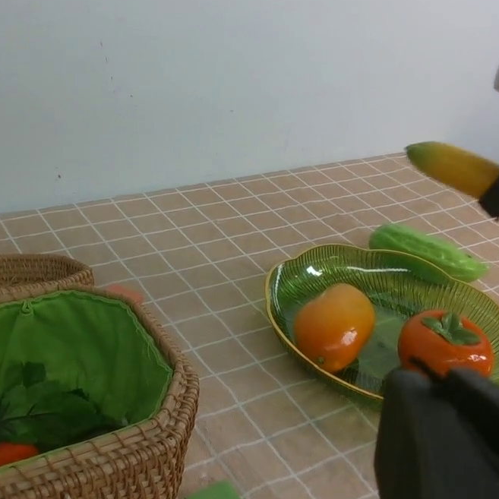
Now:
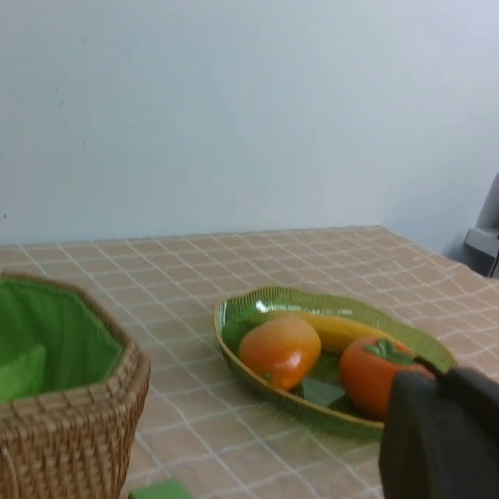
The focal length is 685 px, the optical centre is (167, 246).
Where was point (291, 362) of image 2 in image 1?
[343, 341]
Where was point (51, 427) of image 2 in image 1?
[107, 470]
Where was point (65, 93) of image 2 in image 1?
[111, 51]
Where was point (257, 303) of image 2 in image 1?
[309, 268]
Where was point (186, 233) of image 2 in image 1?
[240, 176]
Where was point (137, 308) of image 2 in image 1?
[190, 273]
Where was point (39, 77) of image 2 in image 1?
[84, 39]
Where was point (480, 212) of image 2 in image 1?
out of view
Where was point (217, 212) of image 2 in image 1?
[271, 152]
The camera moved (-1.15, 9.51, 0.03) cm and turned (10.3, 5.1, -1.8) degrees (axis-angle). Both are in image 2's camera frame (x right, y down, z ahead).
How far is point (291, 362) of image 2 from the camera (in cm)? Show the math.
Same point in image 1: (343, 341)
Lens distortion: small
Corrected for the turn = (343, 341) rotated by (-10.3, -5.1, 1.8) degrees = (280, 473)
Shift in y = 473 - 362 = 111 px
Pixels from centre = 473 - 246 = 227 px
Depth = (focal length × move down - pixels from centre × move ahead) / shift = (685 × 9.51 - 227 × 0.03) / 111 = (6514.35 - 6.81) / 111 = 6507.54 / 111 = 58.6 cm
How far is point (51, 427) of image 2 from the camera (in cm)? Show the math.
Same point in image 1: (107, 470)
Lens distortion: small
Corrected for the turn = (107, 470) rotated by (-10.3, -5.1, 1.8) degrees = (28, 617)
Shift in y = 617 - 427 = 190 px
Pixels from centre = 617 - 246 = 371 px
Depth = (focal length × move down - pixels from centre × move ahead) / shift = (685 × 9.51 - 371 × 0.03) / 190 = (6514.35 - 11.13) / 190 = 6503.22 / 190 = 34.2 cm
